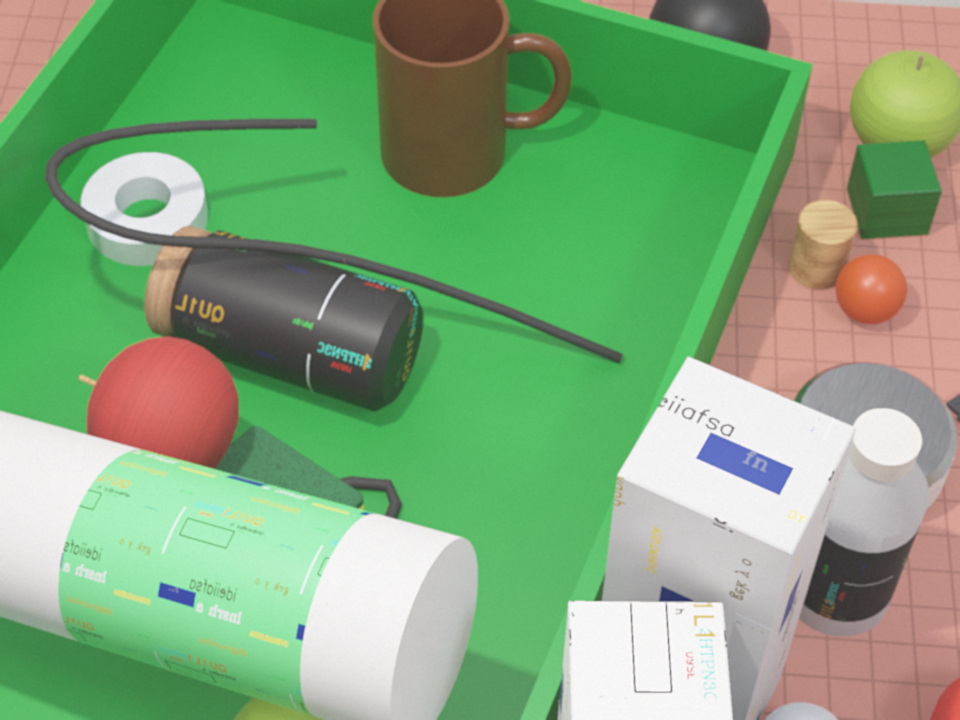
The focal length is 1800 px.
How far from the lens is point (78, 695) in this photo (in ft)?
2.81

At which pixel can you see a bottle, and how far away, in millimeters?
[868,527], 806 millimeters

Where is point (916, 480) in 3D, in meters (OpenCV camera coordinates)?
(0.195, 0.054, 0.806)

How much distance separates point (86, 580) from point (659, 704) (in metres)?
0.24

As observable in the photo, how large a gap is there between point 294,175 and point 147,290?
0.15m

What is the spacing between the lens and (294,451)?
903 millimetres

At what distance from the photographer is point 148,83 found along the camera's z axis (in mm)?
1104

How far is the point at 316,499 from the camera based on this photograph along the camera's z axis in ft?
2.51

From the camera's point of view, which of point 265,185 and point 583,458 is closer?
point 583,458

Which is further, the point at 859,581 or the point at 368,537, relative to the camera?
the point at 859,581

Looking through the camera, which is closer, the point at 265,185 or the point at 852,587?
the point at 852,587

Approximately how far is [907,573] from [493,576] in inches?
8.19

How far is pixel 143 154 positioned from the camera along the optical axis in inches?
41.04

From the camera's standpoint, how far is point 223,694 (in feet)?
2.82

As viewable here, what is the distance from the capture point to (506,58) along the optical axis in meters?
1.00

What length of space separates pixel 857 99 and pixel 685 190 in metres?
0.11

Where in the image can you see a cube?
(893, 189)

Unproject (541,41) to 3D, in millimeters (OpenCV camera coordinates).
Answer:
(34, -177, 1000)

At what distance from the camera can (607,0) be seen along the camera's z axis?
3.791ft
